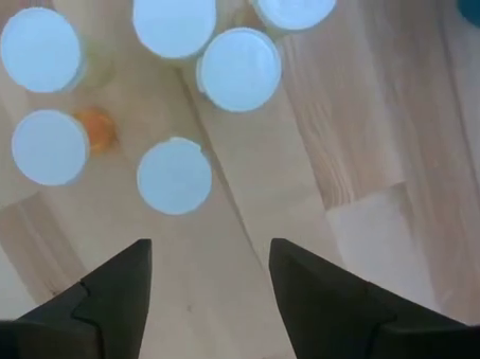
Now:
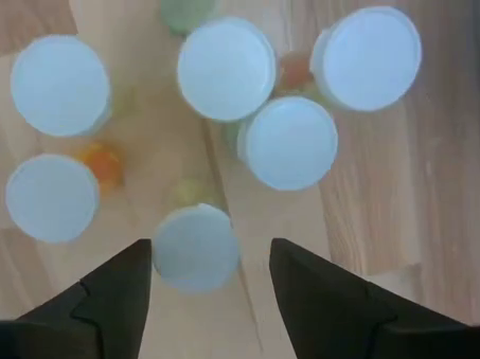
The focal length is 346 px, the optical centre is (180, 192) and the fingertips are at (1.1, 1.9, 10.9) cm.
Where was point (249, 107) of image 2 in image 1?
[198, 43]
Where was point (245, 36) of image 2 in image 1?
out of view
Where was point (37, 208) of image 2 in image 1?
[39, 155]
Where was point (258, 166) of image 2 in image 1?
[213, 93]
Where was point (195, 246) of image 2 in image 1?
[174, 172]
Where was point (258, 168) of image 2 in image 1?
[214, 95]
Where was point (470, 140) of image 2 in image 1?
[434, 55]
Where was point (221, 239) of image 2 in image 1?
[195, 164]
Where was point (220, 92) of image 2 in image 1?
[172, 33]
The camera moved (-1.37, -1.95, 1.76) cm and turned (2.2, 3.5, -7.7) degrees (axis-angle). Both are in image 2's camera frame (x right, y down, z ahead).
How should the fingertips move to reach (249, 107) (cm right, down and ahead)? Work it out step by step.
In image 1: (198, 43)
Lens distortion: small
With the camera's turn undone = (198, 43) rotated by (-2.2, -3.5, 7.7) degrees = (195, 61)
Disparity in x = 195 - 249 = -54 px
Pixels from centre = 195 - 180 = 15 px
Depth = (focal length * move right - pixels from centre * move ahead) / disparity = (346 * (-1.37) - 15 * 1.76) / (-54) = (-474.02 - 26.4) / (-54) = -500.42 / (-54) = 9.3 cm
Right of the camera = (x - centre x) * depth / focal length = (249 - 180) * 9.3 / 346 = 1.9 cm
Down from the camera = (y - centre y) * depth / focal length = (107 - 192) * 9.3 / 346 = -2.3 cm
Offset = (right, down, depth) - fingertips = (1.9, -2.3, 9.3) - (1.1, 1.9, 10.9) = (0.8, -4.2, -1.6) cm
If I closed now, would that point be between the fingertips? no
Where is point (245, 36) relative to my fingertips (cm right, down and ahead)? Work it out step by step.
In image 1: out of view, so can't triangulate
Estimated depth: about 9.0 cm
Right of the camera = (x - centre x) * depth / focal length = (245 - 180) * 9.0 / 346 = 1.7 cm
Down from the camera = (y - centre y) * depth / focal length = (36 - 192) * 9.0 / 346 = -4.1 cm
Offset = (right, down, depth) - fingertips = (1.7, -4.1, 9.0) - (1.1, 1.9, 10.9) = (0.6, -6.0, -1.9) cm
If I closed now, would that point be between the fingertips? no
